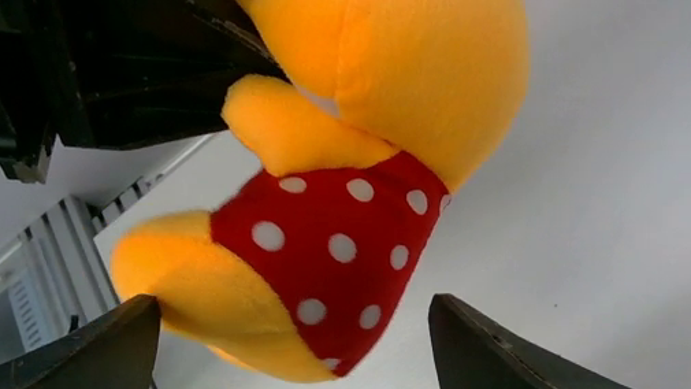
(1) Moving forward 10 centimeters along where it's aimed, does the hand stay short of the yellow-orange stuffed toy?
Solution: No.
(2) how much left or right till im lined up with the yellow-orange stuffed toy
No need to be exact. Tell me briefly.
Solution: Roughly 2 centimeters to the right.
